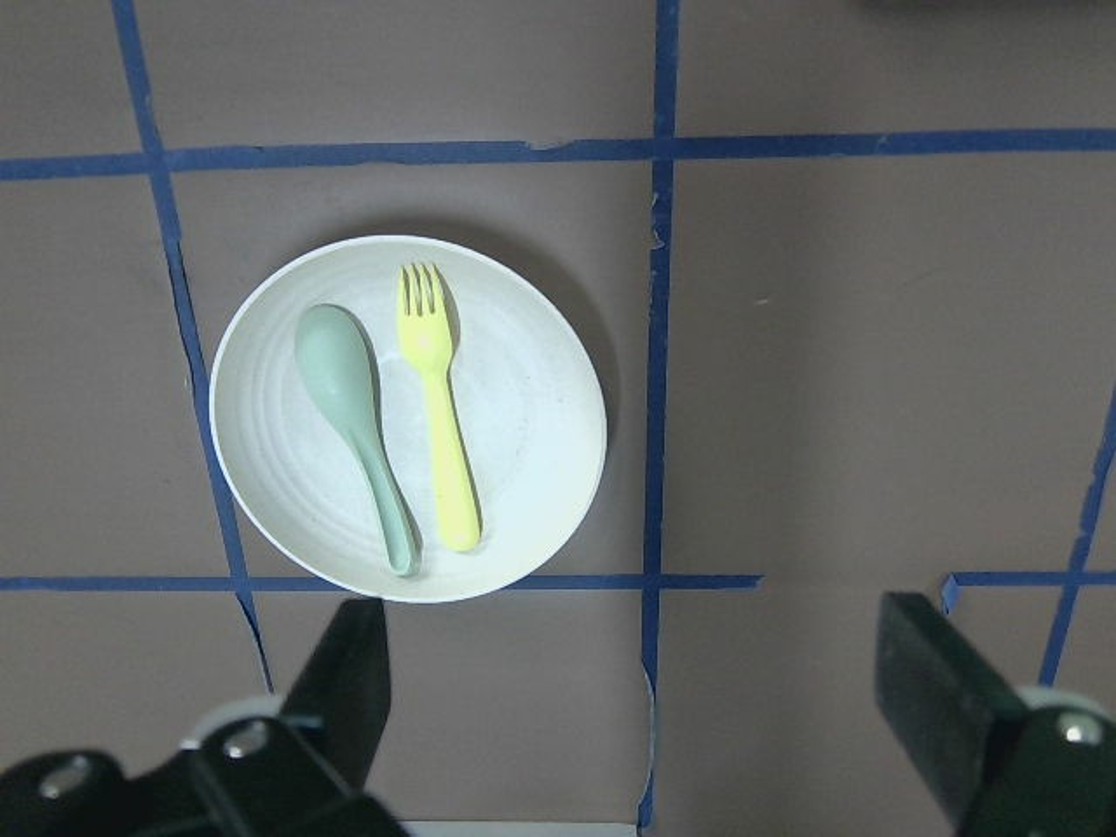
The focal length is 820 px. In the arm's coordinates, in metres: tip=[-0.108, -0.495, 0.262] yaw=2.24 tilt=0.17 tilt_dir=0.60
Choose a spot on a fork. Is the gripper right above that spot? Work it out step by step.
Fork: at (421, 318)
Where the gripper would land: (611, 299)
Offset right in the image ~ -0.092 m
Offset up in the image ~ -0.003 m
Image right, in the arm's axes = (cos(yaw), sin(yaw)) = (cos(2.24), sin(2.24)) = (-0.620, 0.784)
Image up, in the arm's axes = (-sin(yaw), cos(yaw)) = (-0.784, -0.620)
Move = offset right * image right + offset up * image up = -0.092 * (-0.620, 0.784) + (-0.003) * (-0.784, -0.620) = (0.059, -0.070) m
Target = tip + move = (-0.108, -0.495) + (0.059, -0.070) = (-0.049, -0.565) m
Length of the move = sqrt(0.059**2 + (-0.070)**2) = 0.092 m
Lined up (within 0.02 m)? 0.092 >= 0.02, so no
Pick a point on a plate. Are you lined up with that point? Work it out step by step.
Plate: at (529, 400)
Where the gripper would land: (611, 299)
Offset right in the image ~ -0.042 m
Offset up in the image ~ -0.052 m
Image right, in the arm's axes = (cos(yaw), sin(yaw)) = (cos(2.24), sin(2.24)) = (-0.620, 0.784)
Image up, in the arm's axes = (-sin(yaw), cos(yaw)) = (-0.784, -0.620)
Move = offset right * image right + offset up * image up = -0.042 * (-0.620, 0.784) + (-0.052) * (-0.784, -0.620) = (0.067, -0.001) m
Target = tip + move = (-0.108, -0.495) + (0.067, -0.001) = (-0.041, -0.496) m
Length of the move = sqrt(0.067**2 + (-0.001)**2) = 0.067 m
Lined up (within 0.02 m)? 0.067 >= 0.02, so no
